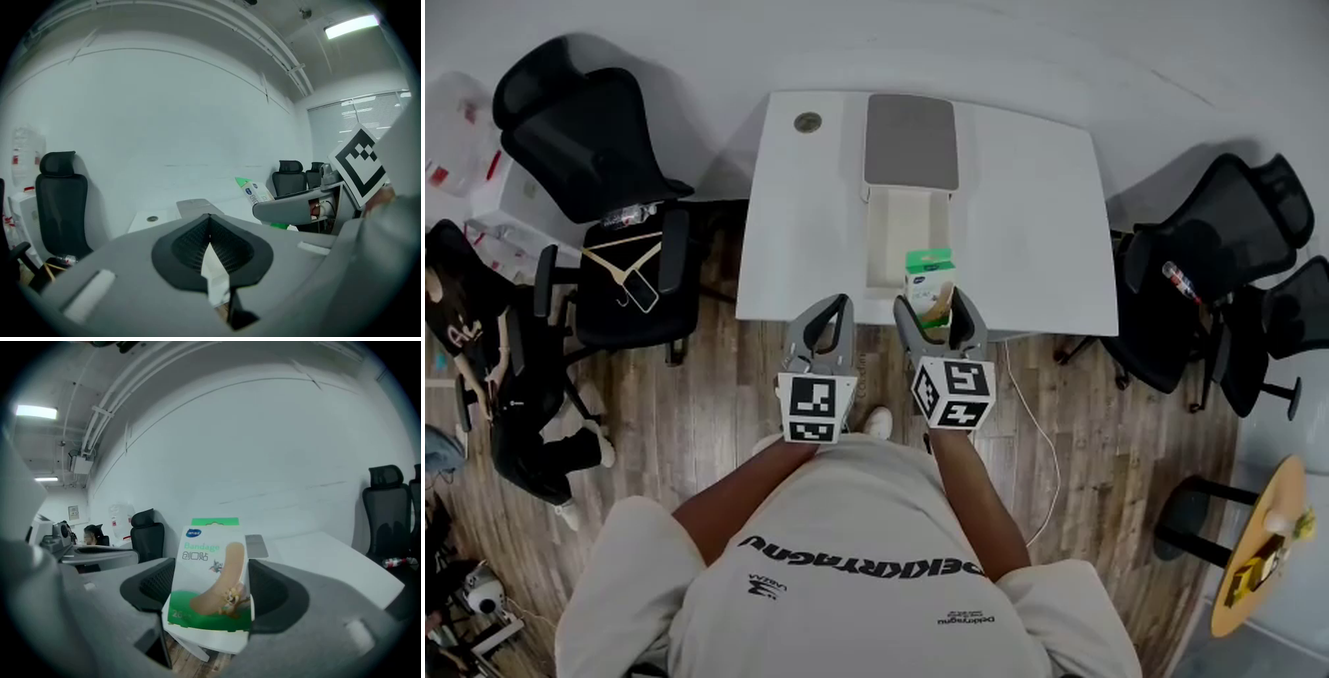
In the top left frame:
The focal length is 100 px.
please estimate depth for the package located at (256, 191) 14.5 centimetres.
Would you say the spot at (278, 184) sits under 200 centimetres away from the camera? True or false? True.
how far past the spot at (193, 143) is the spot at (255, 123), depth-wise 34.4 centimetres.
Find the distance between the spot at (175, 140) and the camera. 67.4 centimetres.
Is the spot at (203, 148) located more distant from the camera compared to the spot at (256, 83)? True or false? False.
